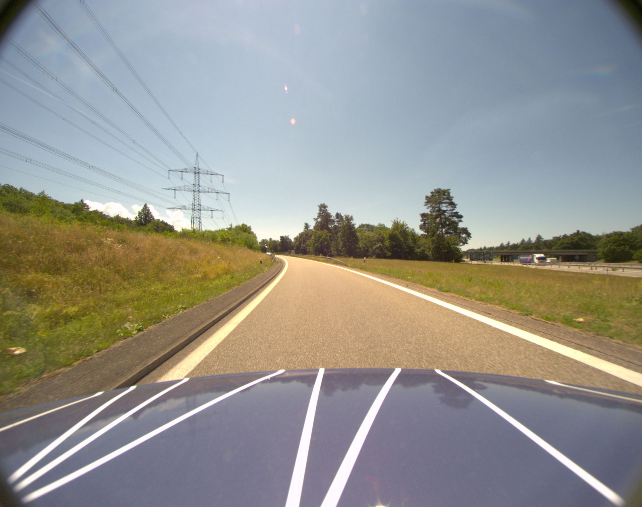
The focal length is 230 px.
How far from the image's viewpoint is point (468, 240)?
61.9 metres

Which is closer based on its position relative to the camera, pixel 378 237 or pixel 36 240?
pixel 36 240

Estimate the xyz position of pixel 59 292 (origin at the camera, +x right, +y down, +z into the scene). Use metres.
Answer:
(-6.73, 0.95, 5.78)

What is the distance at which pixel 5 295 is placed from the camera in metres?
4.45

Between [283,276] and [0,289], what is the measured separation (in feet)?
40.1

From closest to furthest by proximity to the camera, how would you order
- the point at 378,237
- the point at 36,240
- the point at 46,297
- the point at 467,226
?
the point at 46,297 → the point at 36,240 → the point at 378,237 → the point at 467,226

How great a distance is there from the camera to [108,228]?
14827mm

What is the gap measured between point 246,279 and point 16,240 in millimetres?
7868

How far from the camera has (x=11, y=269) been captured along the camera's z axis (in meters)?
5.54

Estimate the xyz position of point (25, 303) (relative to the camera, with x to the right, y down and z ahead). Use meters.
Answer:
(-6.67, 1.08, 5.07)

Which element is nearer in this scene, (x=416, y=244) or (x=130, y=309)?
(x=130, y=309)

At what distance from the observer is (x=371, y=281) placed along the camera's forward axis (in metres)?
11.6

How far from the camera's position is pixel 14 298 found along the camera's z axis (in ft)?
16.3

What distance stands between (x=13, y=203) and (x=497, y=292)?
80.1 m

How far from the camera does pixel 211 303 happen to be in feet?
23.6

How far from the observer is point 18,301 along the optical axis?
4.98 m

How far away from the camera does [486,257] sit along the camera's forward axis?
71668mm

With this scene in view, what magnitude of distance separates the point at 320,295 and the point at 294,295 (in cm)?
99

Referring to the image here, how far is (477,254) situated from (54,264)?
87.9 meters

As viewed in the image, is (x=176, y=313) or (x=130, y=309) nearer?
(x=176, y=313)

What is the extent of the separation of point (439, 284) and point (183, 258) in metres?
13.8

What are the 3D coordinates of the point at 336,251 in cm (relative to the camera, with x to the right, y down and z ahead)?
(341, -108, 5400)

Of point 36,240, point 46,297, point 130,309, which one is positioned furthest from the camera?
point 36,240
